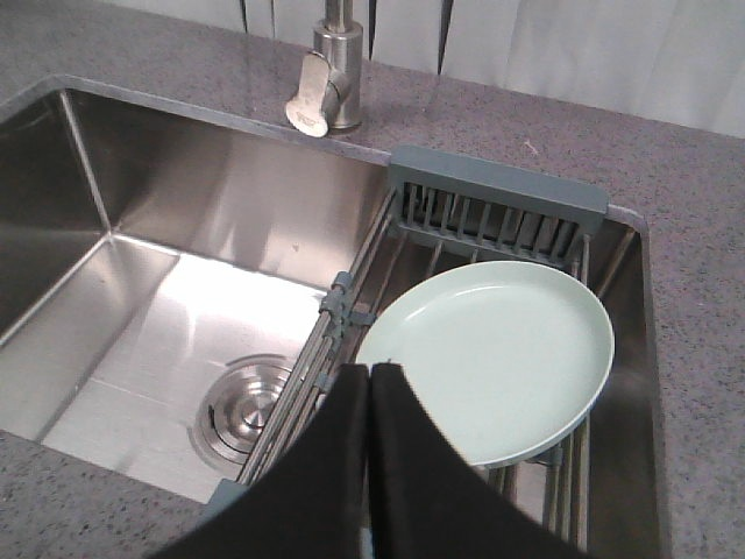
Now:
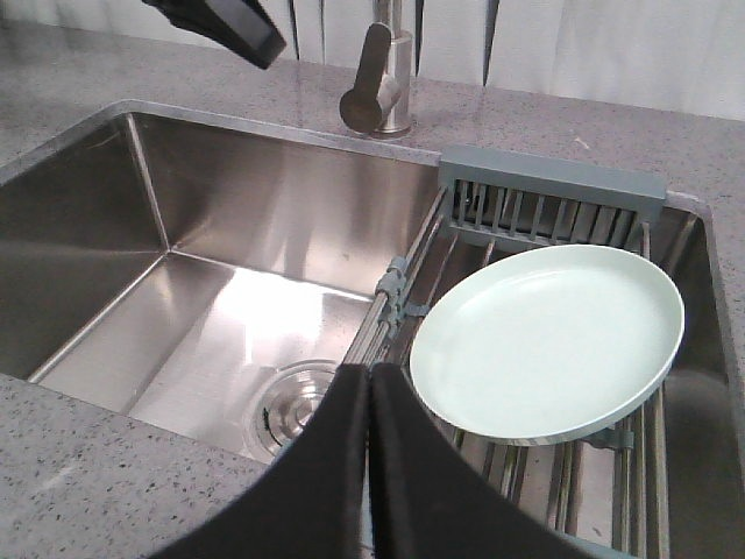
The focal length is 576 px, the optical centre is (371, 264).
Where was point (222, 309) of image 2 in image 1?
[166, 298]
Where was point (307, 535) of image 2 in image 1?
on the gripper
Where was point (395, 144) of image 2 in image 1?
[345, 142]
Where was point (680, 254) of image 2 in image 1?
[618, 263]
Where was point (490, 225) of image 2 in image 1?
[439, 226]
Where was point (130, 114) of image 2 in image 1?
[64, 91]
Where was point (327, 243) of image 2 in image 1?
[277, 234]
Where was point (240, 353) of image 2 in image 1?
[185, 346]
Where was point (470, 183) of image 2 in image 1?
[419, 186]
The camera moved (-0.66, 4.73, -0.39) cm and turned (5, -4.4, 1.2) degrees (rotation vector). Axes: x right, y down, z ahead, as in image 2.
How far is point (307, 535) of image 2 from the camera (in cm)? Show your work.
In image 1: it moves with the camera, so can't triangulate
Depth by eye ≈ 6.2 cm
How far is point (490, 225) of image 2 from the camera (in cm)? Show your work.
In image 1: (439, 226)
Lens distortion: small
With the camera's turn undone = (439, 226) rotated by (-5, 4.4, -1.2) degrees = (484, 274)
Shift in y = 274 - 225 = 49 px
Pixels from centre = 274 - 264 = 10 px
Depth = (focal length * move down - pixels from centre * move ahead) / shift = (576 * 4.73 - 10 * (-0.39)) / 49 = (2724.48 - (-3.9)) / 49 = 2728.38 / 49 = 55.7 cm
